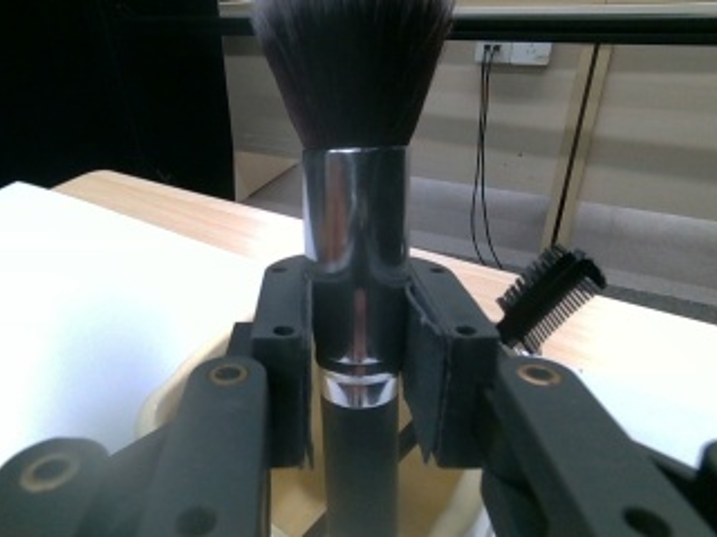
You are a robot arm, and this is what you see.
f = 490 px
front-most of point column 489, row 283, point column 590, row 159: Point column 489, row 283
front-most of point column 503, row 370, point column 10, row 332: Point column 503, row 370
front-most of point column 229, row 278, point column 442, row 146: Point column 229, row 278
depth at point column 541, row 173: 53 in
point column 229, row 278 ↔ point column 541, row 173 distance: 46 in
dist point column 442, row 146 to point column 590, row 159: 15 in
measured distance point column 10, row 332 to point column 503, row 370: 14 in
